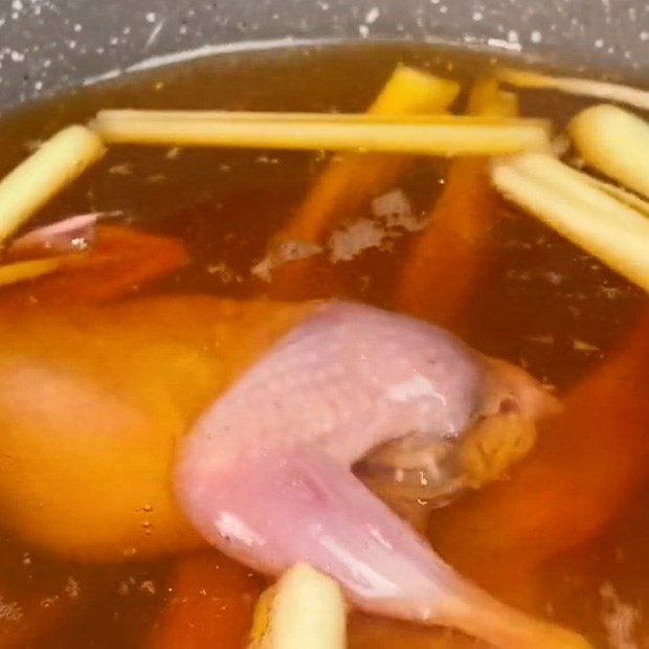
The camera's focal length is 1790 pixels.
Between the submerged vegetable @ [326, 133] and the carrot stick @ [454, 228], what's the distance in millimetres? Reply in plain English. Best guess: 37 mm.
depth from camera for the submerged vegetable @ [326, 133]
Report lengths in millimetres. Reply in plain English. Maybe 411 mm.
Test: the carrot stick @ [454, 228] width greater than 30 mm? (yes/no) No
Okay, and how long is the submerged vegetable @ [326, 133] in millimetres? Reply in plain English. My estimate is 104 mm.
